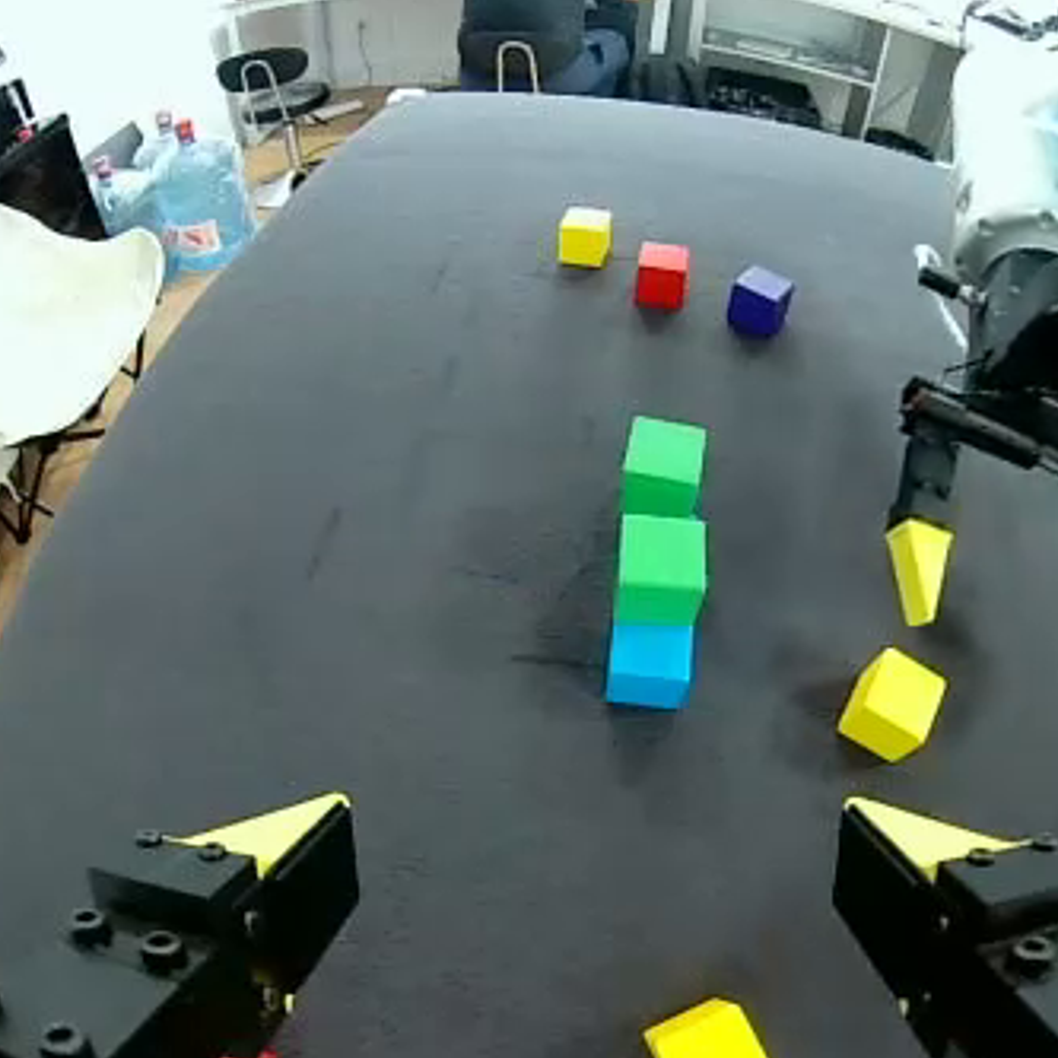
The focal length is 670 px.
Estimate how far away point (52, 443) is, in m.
0.95
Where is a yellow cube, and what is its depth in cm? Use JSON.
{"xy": [706, 1050], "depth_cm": 17.3}
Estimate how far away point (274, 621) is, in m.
0.28
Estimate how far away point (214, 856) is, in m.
0.07
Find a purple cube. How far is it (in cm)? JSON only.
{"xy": [757, 312], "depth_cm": 38.6}
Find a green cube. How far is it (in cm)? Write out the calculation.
Pixel: (665, 579)
Edges: (662, 519), (662, 624)
Size in the image = 624 - 519 = 105 px
Real size ≈ 3.8 cm
Distance = focal length · real size / size in the image = 670 · 3.8 / 105 = 24.2 cm
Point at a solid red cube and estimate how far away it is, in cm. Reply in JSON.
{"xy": [665, 262], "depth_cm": 38.6}
